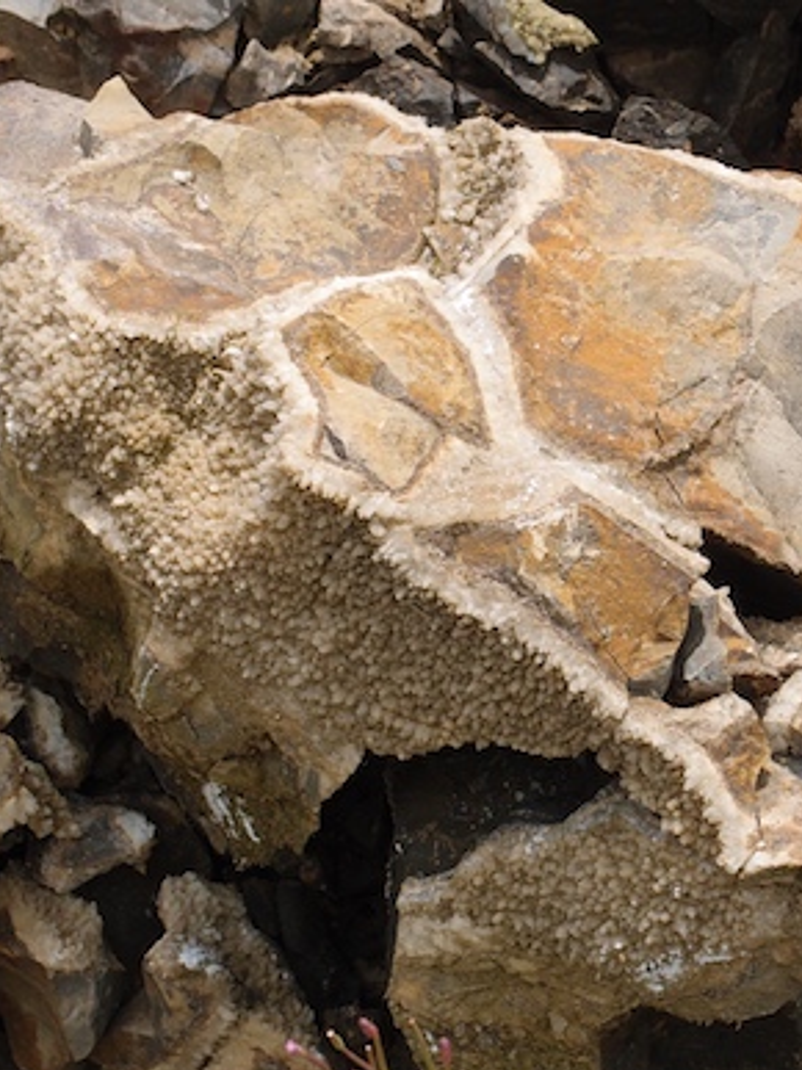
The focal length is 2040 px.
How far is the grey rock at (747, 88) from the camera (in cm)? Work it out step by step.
Edges: (790, 5), (743, 158)
Physical span ≈ 27.6 cm
Span in the image = √((790 - 743)² + (158 - 5)²) = 160 px
Distance = focal length × physical span / span in the image = 2040 × 27.6 / 160 = 351.9 cm
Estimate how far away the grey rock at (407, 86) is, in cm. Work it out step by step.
Edges: (353, 79), (456, 120)
Physical span ≈ 18.2 cm
Span in the image = √((456 - 353)² + (120 - 79)²) = 111 px
Distance = focal length × physical span / span in the image = 2040 × 18.2 / 111 = 334.5 cm
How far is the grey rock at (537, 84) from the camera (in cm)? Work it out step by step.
Edges: (473, 45), (618, 107)
Physical span ≈ 26.5 cm
Span in the image = √((618 - 473)² + (107 - 45)²) = 158 px
Distance = focal length × physical span / span in the image = 2040 × 26.5 / 158 = 342.2 cm
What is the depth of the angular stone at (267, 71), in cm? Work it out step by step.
Edges: (228, 74), (309, 73)
Physical span ≈ 13.4 cm
Span in the image = √((309 - 228)² + (74 - 73)²) = 81 px
Distance = focal length × physical span / span in the image = 2040 × 13.4 / 81 = 337.5 cm
